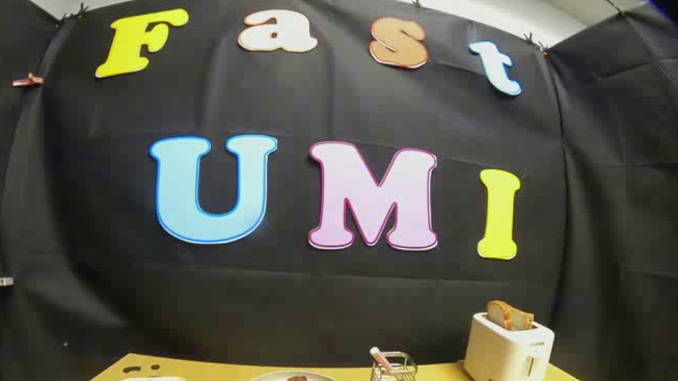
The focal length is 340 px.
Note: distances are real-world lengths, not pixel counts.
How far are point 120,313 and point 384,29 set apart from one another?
1278mm

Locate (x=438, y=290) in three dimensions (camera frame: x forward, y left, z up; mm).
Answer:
(844, -273, -288)

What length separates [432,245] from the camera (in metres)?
0.879

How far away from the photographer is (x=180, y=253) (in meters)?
0.728

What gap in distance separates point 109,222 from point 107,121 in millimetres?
334

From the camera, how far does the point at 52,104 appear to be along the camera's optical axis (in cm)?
75.2

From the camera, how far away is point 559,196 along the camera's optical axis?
108.5cm

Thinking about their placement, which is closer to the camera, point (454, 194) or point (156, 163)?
point (156, 163)

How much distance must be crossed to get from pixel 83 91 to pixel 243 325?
92.0 cm

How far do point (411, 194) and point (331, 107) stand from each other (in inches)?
13.45

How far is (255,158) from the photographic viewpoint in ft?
2.714

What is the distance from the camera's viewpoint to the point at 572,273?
1.015 metres

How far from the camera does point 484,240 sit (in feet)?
3.090

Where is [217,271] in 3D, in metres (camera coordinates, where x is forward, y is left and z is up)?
(0.737, 0.284, -0.211)

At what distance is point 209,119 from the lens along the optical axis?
83.2 centimetres

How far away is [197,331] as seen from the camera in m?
0.695

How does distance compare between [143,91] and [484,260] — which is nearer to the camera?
[143,91]

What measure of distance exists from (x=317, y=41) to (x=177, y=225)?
0.751 metres

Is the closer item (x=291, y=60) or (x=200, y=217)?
(x=200, y=217)

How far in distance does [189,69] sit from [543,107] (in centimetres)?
126.7

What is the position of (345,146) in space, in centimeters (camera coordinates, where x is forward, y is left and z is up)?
(88.9, -1.8, 13.2)
